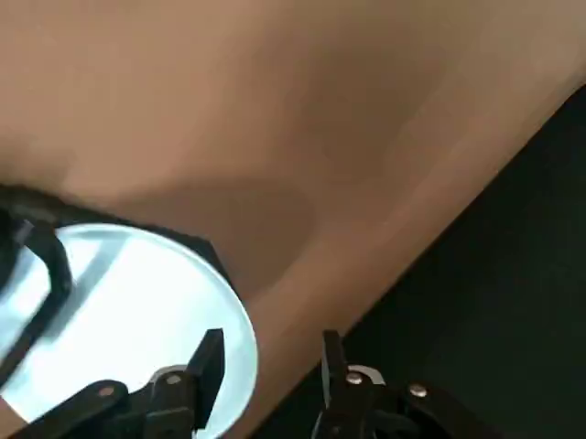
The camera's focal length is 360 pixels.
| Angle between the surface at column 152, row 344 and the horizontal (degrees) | 42 |
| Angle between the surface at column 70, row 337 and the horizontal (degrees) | 21 |
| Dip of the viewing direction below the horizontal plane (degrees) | 39 |
